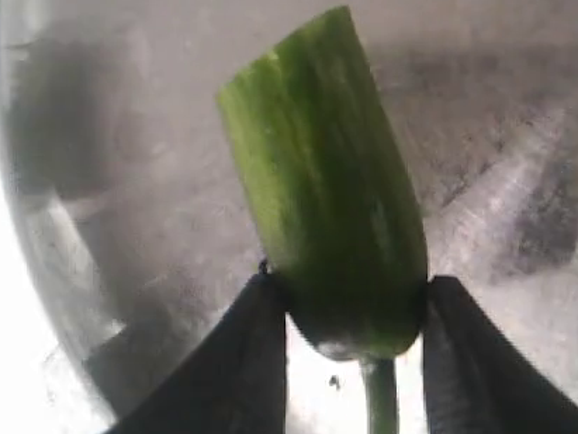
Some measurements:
Give the depth of the spot at pixel (x=464, y=107) relative to the camera. I need it in cm.
=> 14.1 cm
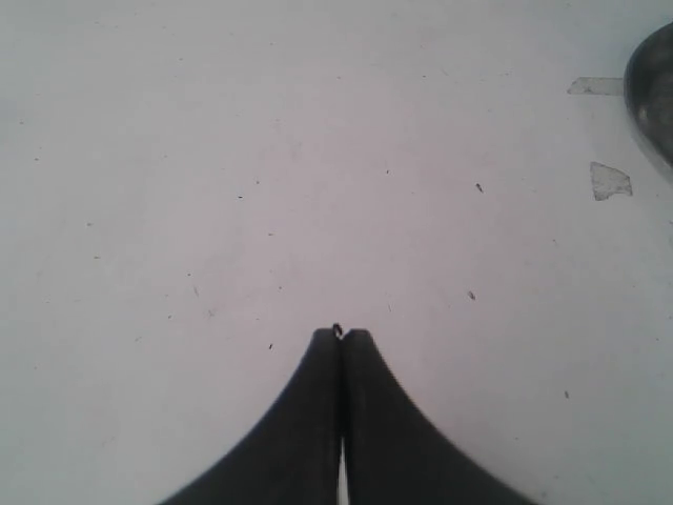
Give the depth of the spot at pixel (x=228, y=277) relative to the camera. I need it in cm.
=> 27.4 cm
